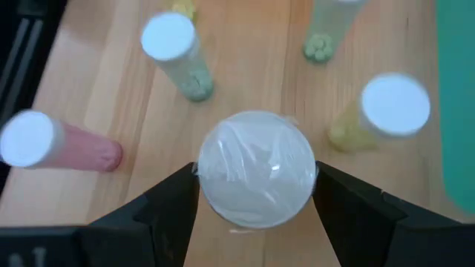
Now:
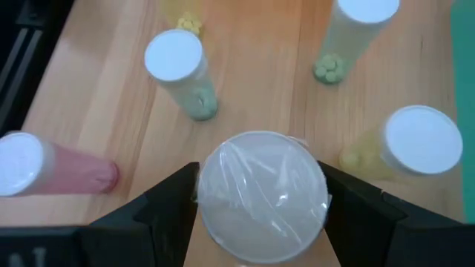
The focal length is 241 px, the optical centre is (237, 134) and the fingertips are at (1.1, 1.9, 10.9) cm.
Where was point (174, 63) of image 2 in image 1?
[168, 43]
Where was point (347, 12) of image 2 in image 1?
out of view
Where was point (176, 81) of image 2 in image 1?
[171, 61]
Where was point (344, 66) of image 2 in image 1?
[332, 44]
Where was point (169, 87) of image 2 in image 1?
[166, 67]
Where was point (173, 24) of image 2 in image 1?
[167, 8]
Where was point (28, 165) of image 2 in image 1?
[40, 140]
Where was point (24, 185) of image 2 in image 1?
[37, 159]
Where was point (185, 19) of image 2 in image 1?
[179, 4]
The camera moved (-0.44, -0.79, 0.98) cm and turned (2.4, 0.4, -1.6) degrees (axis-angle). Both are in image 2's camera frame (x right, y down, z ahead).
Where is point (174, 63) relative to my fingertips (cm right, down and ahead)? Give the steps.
In image 1: (168, 43)
Lens distortion: small
With the camera's turn undone = (168, 43) rotated by (-2.4, -0.4, 1.6) degrees = (170, 52)
Shift in y = 52 - 63 = -11 px
Pixels from centre = 52 - 134 = -82 px
Depth = (focal length * move down - pixels from centre * move ahead) / shift = (241 * (-0.79) - (-82) * 0.98) / (-11) = (-190.39 - (-80.36)) / (-11) = -110.03 / (-11) = 10.0 cm
Right of the camera = (x - centre x) * depth / focal length = (174 - 237) * 10.0 / 241 = -2.6 cm
Down from the camera = (y - centre y) * depth / focal length = (63 - 134) * 10.0 / 241 = -2.9 cm
Offset = (right, down, depth) - fingertips = (-2.6, -2.9, 10.0) - (1.1, 1.9, 10.9) = (-3.7, -4.8, -0.9) cm
Would closing now pinch that exact spot? no
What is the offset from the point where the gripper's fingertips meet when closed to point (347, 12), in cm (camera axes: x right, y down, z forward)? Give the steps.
In image 1: out of view, so can't triangulate
Depth ~ 10.3 cm
Right of the camera = (x - centre x) * depth / focal length = (347 - 237) * 10.3 / 241 = 4.7 cm
Down from the camera = (y - centre y) * depth / focal length = (12 - 134) * 10.3 / 241 = -5.2 cm
Offset = (right, down, depth) - fingertips = (4.7, -5.2, 10.3) - (1.1, 1.9, 10.9) = (3.6, -7.1, -0.6) cm
Would closing now pinch that exact spot? no
